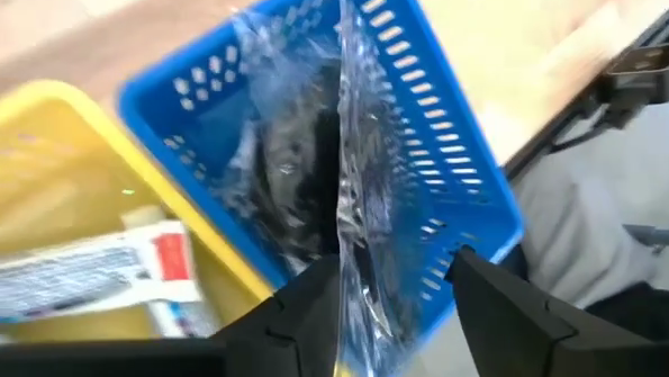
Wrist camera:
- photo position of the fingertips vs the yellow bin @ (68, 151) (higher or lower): Lower.
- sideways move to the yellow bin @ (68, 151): Left: 13 centimetres.
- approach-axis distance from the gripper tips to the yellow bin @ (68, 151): 4 centimetres.
